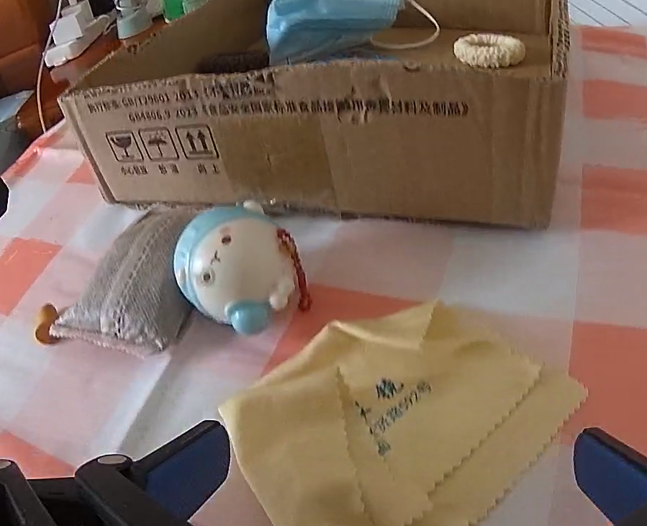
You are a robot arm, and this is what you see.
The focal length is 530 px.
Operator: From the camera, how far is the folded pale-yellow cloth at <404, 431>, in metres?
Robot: 0.171 metres
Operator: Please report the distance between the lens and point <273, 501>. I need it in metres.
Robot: 0.150 metres
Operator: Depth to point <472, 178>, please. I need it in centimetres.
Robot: 21.5 centimetres
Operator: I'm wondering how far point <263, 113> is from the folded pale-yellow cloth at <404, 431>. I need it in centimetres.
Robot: 14.4 centimetres
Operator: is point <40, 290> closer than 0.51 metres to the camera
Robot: yes
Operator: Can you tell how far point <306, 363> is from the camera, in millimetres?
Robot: 194 millimetres
